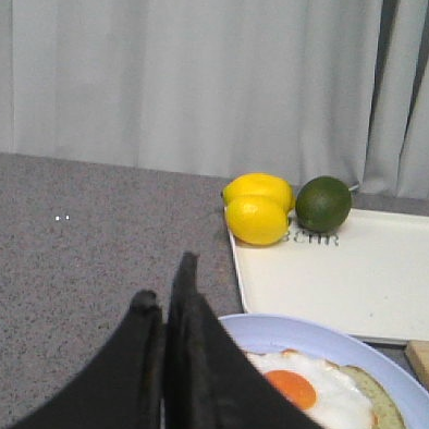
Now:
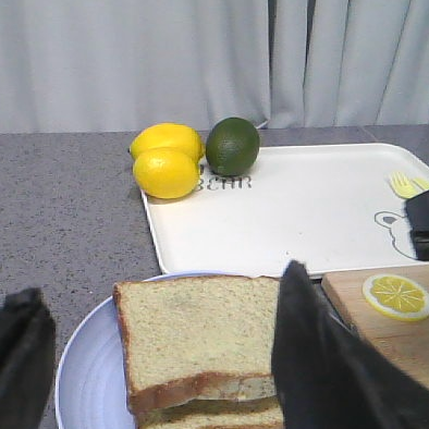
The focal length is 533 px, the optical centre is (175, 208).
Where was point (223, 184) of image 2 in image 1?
[310, 238]
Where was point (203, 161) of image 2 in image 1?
[291, 214]
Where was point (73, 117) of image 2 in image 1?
[171, 157]
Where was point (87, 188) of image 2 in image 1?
[178, 224]
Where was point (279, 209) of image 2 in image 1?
[365, 271]
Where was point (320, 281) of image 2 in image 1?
[404, 347]
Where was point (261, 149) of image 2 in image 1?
[352, 211]
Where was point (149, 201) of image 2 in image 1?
[237, 244]
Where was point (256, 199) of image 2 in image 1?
[343, 258]
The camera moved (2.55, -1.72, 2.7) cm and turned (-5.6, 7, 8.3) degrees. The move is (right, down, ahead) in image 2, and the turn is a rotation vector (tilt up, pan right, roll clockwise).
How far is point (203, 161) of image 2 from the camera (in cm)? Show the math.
Same point in image 1: (291, 214)
Lens distortion: small
Corrected for the turn = (291, 214) rotated by (5.6, -7, -8.3) degrees = (221, 150)
Parallax in x = 221 - 203 = 18 px
Pixels from centre = 221 - 175 = 46 px
Depth = (focal length · move right - pixels from centre · move ahead) / parallax = (533 · 2.55 - 46 · 2.7) / 18 = (1359.15 - 124.2) / 18 = 1234.95 / 18 = 68.6 cm
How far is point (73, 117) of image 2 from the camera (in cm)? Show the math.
Same point in image 1: (171, 157)
Lens distortion: small
Corrected for the turn = (171, 157) rotated by (5.6, -7, -8.3) degrees = (94, 109)
Parallax in x = 94 - 73 = 21 px
Pixels from centre = 94 - 175 = -81 px
Depth = (focal length · move right - pixels from centre · move ahead) / parallax = (533 · 2.55 - (-81) · 2.7) / 21 = (1359.15 - (-218.7)) / 21 = 1577.85 / 21 = 75.1 cm
